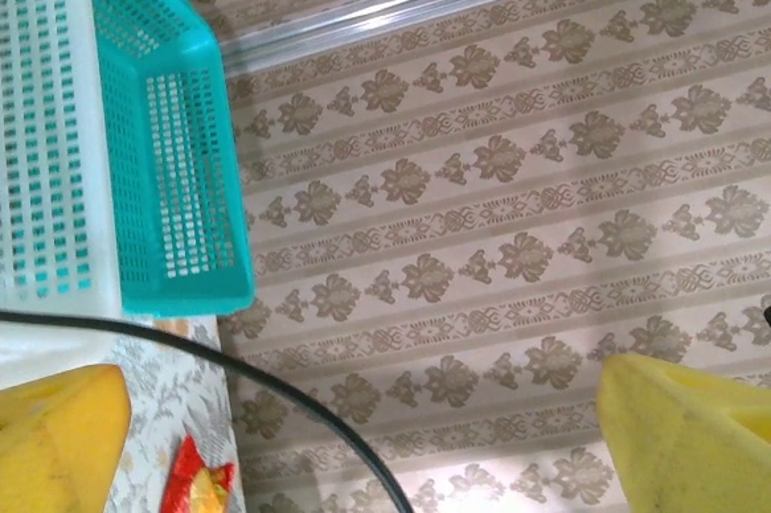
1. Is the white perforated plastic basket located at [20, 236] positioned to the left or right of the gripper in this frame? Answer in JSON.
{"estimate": "left"}
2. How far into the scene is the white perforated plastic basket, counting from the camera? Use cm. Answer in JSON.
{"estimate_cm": 34.4}
